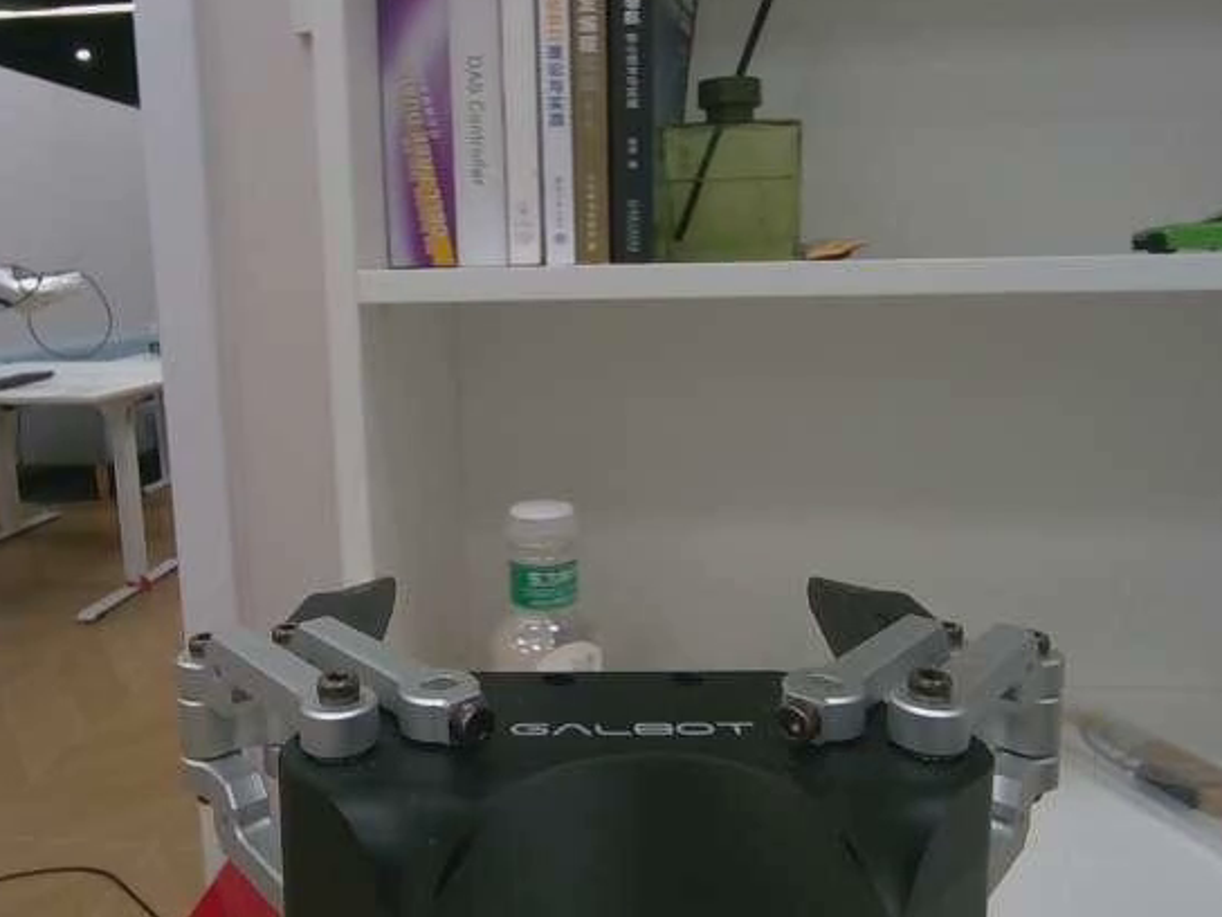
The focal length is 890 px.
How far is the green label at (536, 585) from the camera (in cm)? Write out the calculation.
Real span: about 3.8 cm
Endpoints: (511, 585), (576, 585)
Apparent span = 576 - 511 = 65 px
Depth = focal length * real span / apparent span = 890 * 3.8 / 65 = 52.0 cm
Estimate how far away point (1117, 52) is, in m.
0.639
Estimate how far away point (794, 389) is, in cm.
69.9
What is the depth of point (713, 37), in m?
0.669
